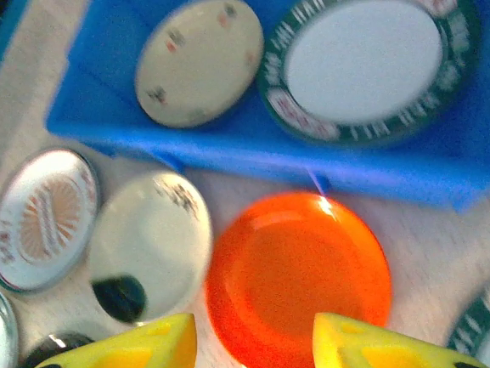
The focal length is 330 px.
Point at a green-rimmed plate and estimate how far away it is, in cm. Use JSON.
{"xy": [367, 64], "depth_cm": 29.6}
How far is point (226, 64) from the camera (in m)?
0.350
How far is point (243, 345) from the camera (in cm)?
27.2
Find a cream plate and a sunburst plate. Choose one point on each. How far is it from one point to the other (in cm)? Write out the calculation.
Cream plate: at (199, 61), depth ≈ 36.8 cm
Sunburst plate: at (44, 217), depth ≈ 40.8 cm
Difference across the image ≈ 26.3 cm
Depth difference = 40.8 - 36.8 = 4.0 cm
Distance = √(difference across the image² + depth difference²) = √(26.3² + 4.0²) = 26.6 cm
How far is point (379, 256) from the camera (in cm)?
24.6
